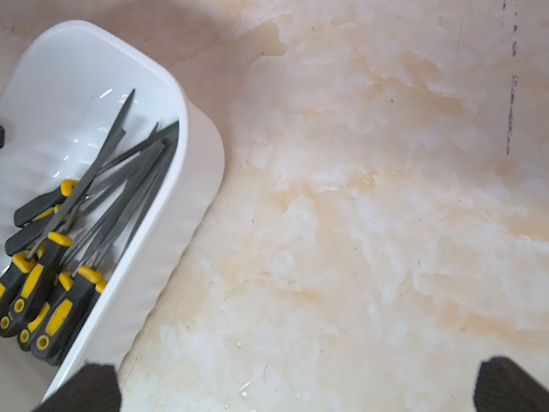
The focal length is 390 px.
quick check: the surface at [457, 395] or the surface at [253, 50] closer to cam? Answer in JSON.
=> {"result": "surface at [457, 395]"}
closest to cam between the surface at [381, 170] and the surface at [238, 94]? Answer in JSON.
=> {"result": "surface at [381, 170]"}
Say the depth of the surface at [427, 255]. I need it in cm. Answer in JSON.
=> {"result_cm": 22.0}
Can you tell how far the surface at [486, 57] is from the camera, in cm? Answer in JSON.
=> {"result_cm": 21.9}
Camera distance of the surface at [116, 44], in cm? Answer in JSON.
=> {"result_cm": 23.9}
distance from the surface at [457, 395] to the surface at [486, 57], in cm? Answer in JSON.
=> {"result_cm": 17.4}
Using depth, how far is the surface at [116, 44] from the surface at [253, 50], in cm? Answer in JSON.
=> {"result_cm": 9.3}
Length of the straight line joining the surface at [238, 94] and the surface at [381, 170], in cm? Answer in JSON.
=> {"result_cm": 11.5}
